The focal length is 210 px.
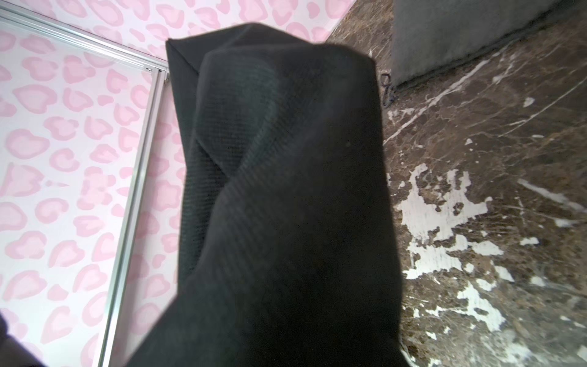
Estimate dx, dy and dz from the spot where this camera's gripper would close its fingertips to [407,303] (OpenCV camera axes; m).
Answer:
(0.150, 0.094, 0.171)

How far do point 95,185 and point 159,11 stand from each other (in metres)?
0.45

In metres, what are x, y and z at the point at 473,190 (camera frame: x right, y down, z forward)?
(0.197, 0.007, 0.221)

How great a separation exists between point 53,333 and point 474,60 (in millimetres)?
905

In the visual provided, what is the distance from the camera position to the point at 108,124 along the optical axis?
58.0 cm

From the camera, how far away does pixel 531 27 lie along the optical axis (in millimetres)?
193

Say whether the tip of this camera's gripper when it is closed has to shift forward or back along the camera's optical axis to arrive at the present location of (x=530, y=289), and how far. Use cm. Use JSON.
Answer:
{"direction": "forward", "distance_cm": 8.2}

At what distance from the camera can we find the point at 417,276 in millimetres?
260

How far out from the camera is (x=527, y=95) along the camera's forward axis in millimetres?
194

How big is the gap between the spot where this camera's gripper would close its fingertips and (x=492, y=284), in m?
0.22

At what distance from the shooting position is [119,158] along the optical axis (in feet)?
1.90

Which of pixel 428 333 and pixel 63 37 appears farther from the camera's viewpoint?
pixel 63 37

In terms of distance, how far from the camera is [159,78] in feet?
2.08

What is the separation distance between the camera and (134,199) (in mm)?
552

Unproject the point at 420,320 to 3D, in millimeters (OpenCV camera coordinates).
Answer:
(157, 155, 251)

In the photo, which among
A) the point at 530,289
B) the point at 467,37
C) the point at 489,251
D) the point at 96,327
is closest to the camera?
the point at 530,289

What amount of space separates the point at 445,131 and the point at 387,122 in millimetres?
91

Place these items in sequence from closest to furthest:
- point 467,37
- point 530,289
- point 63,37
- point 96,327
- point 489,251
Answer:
1. point 530,289
2. point 489,251
3. point 467,37
4. point 96,327
5. point 63,37

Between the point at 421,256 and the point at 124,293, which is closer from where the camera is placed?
the point at 421,256

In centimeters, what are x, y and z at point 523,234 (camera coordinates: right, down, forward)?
(21.0, 4.3, 18.5)

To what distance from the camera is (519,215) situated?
0.19 metres

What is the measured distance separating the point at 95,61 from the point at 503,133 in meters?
0.91

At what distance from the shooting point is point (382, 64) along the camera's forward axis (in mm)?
354

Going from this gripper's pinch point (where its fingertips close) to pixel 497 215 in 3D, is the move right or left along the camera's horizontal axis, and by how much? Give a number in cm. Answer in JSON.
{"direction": "right", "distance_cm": 20.3}

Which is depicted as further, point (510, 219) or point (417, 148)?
point (417, 148)

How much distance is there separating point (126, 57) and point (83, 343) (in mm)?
711

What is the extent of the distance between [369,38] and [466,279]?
39.5 cm
